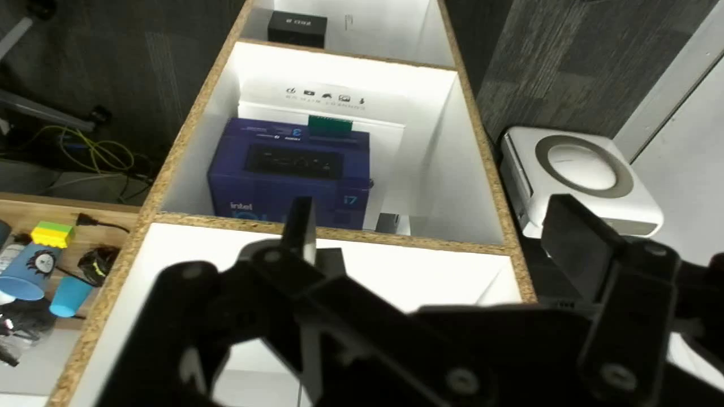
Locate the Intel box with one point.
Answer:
(x=294, y=184)
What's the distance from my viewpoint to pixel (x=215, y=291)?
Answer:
4.0 inches.
